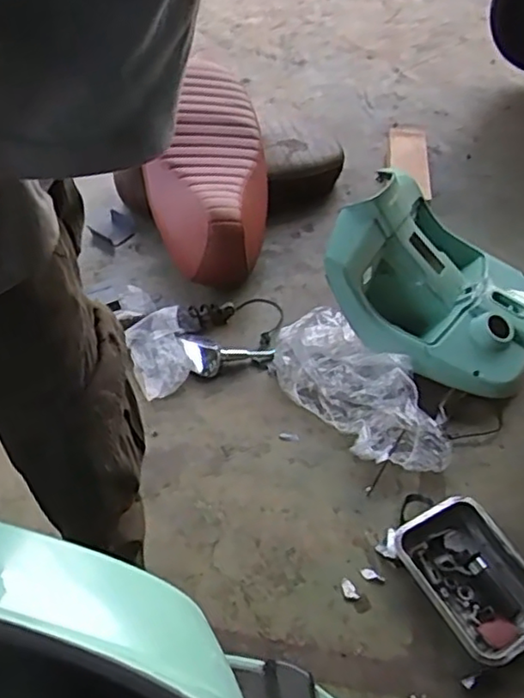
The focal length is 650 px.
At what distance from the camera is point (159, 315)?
144.4cm

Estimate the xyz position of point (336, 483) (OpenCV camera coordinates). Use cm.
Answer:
(14.3, 25.8, 124.1)

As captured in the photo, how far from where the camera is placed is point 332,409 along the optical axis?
1331 mm

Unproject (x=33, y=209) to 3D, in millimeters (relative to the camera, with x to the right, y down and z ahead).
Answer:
(-151, -93, 426)

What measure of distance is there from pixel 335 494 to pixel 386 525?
110 millimetres

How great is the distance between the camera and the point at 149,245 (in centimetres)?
168.3

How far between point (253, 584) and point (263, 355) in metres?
0.492

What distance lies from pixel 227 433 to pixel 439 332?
19.35 inches

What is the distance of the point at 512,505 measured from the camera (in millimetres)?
1257

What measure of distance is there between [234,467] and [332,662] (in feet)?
1.292

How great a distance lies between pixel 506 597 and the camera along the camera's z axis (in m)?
1.080

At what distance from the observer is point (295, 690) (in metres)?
0.658

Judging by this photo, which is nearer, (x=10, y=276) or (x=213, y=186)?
(x=10, y=276)

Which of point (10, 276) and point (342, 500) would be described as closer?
point (10, 276)

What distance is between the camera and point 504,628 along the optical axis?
41.47 inches

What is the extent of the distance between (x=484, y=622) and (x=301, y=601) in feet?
0.993

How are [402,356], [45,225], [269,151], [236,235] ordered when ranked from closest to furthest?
[45,225] < [402,356] < [236,235] < [269,151]

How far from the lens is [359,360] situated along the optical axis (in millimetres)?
1366

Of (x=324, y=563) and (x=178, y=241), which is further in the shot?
(x=178, y=241)

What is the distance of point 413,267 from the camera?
1.390 meters

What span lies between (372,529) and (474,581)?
0.622 feet

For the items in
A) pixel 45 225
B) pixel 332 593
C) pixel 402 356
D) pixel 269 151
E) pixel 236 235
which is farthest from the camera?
pixel 269 151

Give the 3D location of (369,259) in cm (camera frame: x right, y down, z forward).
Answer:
(23.0, -19.0, 137.0)
